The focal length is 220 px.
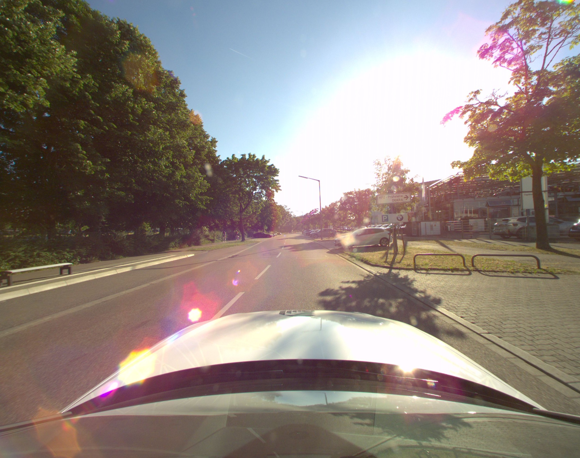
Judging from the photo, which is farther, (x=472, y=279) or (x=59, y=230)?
(x=59, y=230)

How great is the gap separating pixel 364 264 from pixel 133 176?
48.7ft

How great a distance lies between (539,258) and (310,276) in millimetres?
8353

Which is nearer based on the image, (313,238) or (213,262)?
(213,262)

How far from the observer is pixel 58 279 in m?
7.64

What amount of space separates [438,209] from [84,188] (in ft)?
158

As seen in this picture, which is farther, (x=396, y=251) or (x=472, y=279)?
(x=396, y=251)

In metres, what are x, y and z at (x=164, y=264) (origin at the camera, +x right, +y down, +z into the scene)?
(-7.12, 2.02, 11.90)

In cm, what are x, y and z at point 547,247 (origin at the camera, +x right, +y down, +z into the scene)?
(1124, 86, 963)

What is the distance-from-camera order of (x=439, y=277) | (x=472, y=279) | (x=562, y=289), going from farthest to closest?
(x=439, y=277)
(x=472, y=279)
(x=562, y=289)

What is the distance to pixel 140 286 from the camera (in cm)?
713

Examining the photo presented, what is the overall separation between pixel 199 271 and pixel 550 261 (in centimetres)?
1293

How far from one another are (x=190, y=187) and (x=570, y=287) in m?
18.9

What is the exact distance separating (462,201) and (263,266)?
34.6 meters

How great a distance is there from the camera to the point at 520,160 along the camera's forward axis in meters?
10.2

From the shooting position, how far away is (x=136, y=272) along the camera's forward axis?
382 inches

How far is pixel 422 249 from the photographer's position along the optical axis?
1258 centimetres

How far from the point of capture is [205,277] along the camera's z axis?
813 centimetres

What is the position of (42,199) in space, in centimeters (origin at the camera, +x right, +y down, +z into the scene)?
(-1546, -173, 1336)

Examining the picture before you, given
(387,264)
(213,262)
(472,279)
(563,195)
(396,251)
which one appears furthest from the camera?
(563,195)

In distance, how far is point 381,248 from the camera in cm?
1472

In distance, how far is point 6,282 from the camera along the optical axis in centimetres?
701

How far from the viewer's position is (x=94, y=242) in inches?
532
